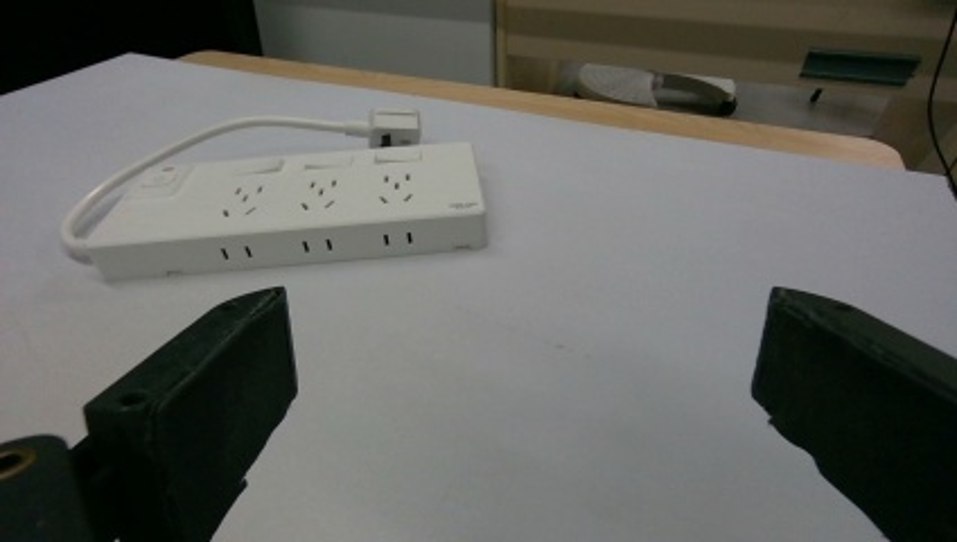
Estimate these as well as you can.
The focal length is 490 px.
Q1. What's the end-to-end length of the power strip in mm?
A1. 209 millimetres.

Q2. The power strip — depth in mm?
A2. 271 millimetres.

